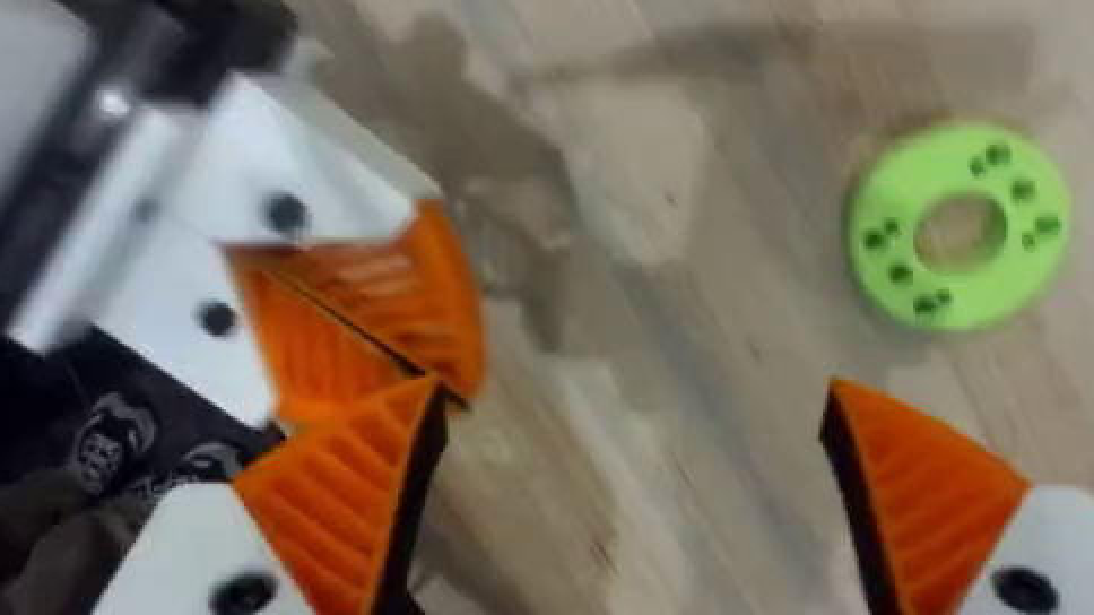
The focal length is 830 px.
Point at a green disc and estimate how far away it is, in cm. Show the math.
Pixel: (959, 161)
Edge pixels: (846, 227), (1070, 227)
Size in pixels = 1070 - 846 = 224 px
True size ≈ 9.0 cm
Distance from the camera = focal length * true size / size in pixels = 830 * 9.0 / 224 = 33.3 cm
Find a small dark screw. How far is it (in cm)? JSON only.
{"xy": [215, 313], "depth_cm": 22.2}
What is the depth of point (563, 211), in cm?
37.9
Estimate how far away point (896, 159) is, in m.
0.338
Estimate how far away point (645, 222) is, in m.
0.378
